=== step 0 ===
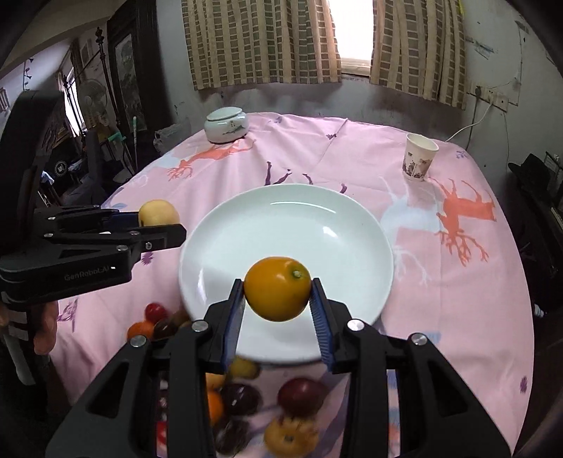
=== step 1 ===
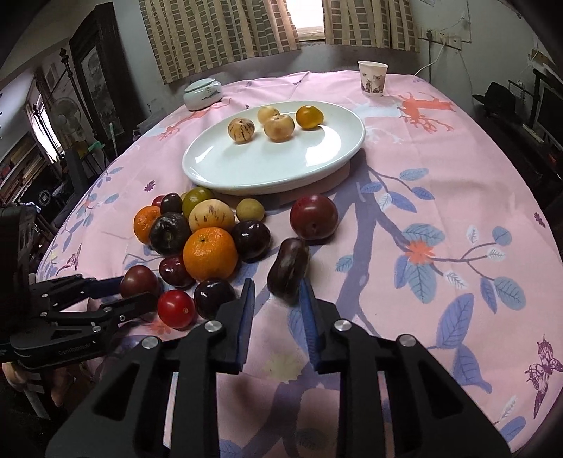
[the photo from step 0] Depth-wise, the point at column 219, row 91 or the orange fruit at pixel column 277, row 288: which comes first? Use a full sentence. The point at column 219, row 91 and the orange fruit at pixel column 277, row 288 differ in depth, and the closer of them is the orange fruit at pixel column 277, row 288.
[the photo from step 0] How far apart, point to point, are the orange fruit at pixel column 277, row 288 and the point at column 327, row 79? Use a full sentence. The direct distance between the orange fruit at pixel column 277, row 288 and the point at column 327, row 79 works out to 108.5 cm.
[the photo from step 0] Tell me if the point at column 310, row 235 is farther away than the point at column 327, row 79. No.
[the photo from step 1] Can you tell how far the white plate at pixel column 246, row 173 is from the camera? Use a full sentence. From where the picture was taken, the white plate at pixel column 246, row 173 is about 26.4 cm away.
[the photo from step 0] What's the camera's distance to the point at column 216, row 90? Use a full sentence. Measured from the camera, the point at column 216, row 90 is 116.5 cm away.
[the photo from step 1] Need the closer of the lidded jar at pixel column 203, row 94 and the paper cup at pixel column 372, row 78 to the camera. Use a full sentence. Measured from the camera, the closer of the lidded jar at pixel column 203, row 94 and the paper cup at pixel column 372, row 78 is the paper cup.
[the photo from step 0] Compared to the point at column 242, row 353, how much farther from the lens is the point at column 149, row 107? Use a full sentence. Along the optical axis, the point at column 149, row 107 lies beyond the point at column 242, row 353 by 107.7 cm.
